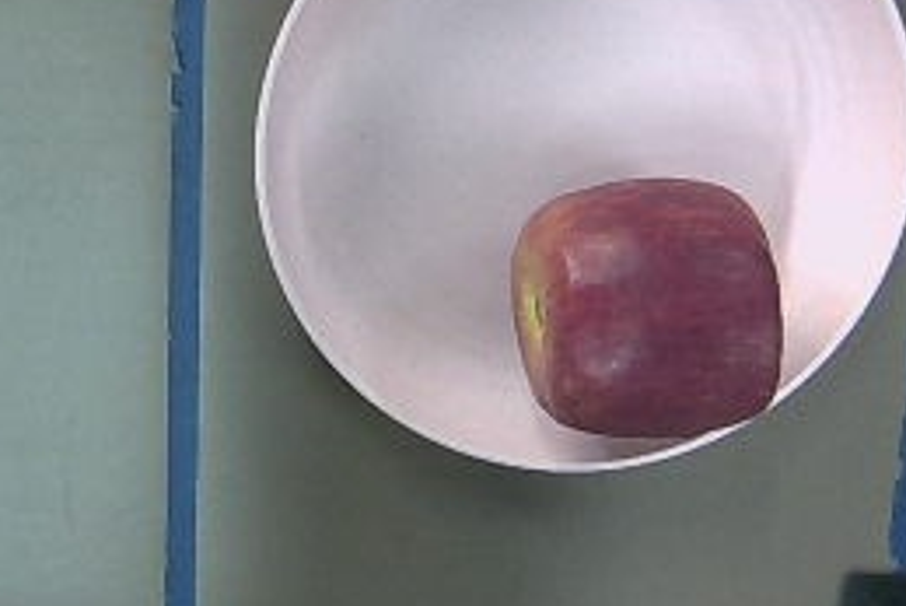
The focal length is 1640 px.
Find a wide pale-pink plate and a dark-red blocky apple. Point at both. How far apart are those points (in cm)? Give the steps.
Wide pale-pink plate: at (543, 33), depth ≈ 49.7 cm
Dark-red blocky apple: at (648, 306), depth ≈ 44.2 cm
Gap across the image ≈ 8.2 cm
Depth gap = 49.7 - 44.2 = 5.5 cm
Distance = sqrt(gap across the image^2 + depth gap^2) = sqrt(8.2^2 + 5.5^2) = 9.9 cm
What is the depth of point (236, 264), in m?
0.515
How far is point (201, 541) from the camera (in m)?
0.535
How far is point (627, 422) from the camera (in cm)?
45.4
